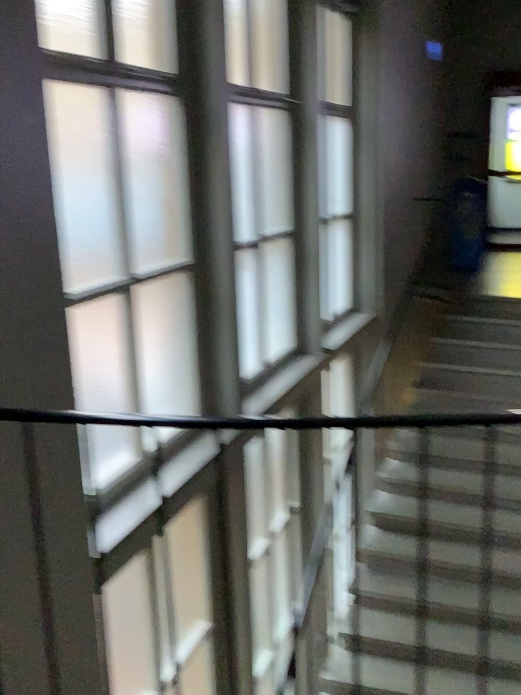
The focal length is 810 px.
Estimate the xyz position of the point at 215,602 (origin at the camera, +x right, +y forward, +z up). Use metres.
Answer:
(-0.24, 4.52, -1.41)

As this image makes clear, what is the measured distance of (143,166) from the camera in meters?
3.94

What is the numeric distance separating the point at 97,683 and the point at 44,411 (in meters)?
1.48

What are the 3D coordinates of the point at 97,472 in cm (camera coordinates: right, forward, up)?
(-68, 342, -52)

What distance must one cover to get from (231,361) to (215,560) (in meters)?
1.11

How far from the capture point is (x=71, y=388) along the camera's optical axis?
2.94m

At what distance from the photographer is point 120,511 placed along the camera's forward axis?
3454 millimetres

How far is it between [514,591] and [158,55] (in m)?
2.97

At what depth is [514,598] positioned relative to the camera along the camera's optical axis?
178cm

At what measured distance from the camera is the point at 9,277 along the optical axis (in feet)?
8.01

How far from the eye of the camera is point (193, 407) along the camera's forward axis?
14.7ft

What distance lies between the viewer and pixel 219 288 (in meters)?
4.27

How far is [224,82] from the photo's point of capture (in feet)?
13.2

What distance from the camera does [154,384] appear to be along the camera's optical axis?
4384 mm

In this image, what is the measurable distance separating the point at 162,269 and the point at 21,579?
2040 mm

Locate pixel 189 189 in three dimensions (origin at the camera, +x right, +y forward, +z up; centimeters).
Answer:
(-36, 419, 81)
